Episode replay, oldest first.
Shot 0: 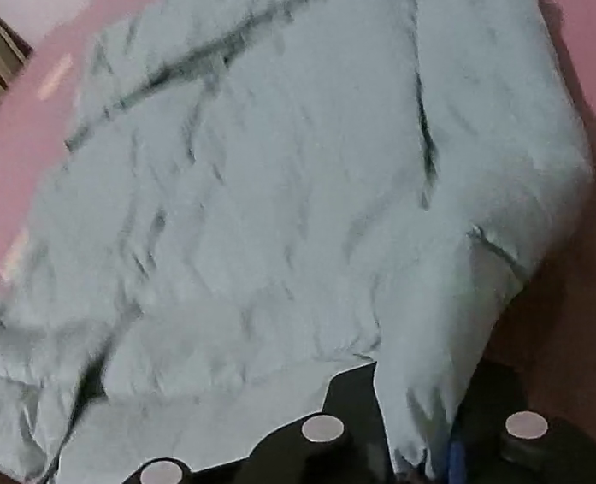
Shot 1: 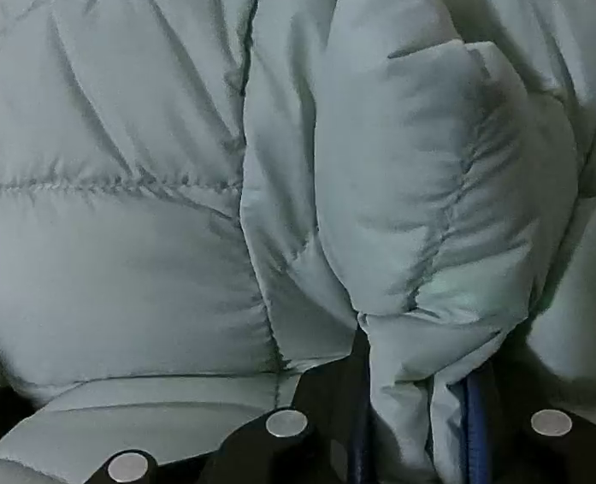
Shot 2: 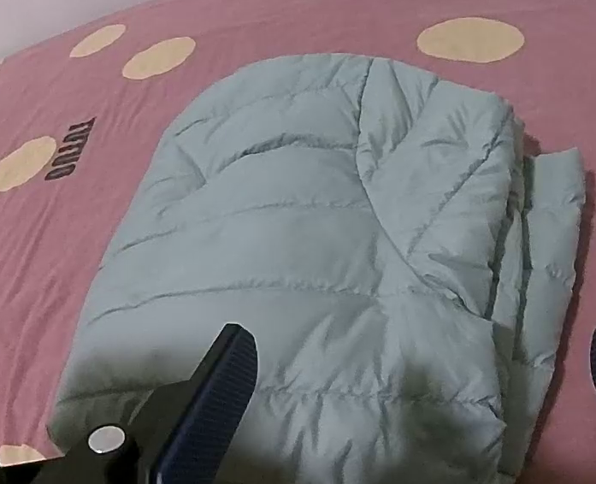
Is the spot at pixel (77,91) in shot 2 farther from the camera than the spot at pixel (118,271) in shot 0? Yes
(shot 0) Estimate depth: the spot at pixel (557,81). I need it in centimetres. Roughly 16.9 centimeters
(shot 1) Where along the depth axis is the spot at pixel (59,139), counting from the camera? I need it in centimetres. Roughly 11.2 centimeters
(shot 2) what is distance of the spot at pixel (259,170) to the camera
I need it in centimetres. Roughly 27.4 centimeters
